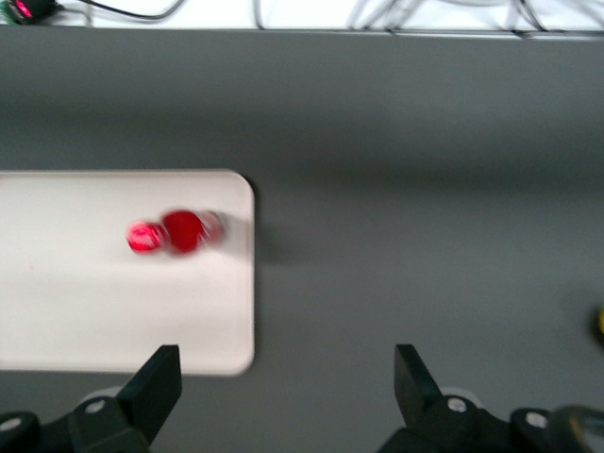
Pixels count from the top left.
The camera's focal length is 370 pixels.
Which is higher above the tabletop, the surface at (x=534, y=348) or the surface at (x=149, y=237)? The surface at (x=149, y=237).
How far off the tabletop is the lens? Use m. 0.48 m.
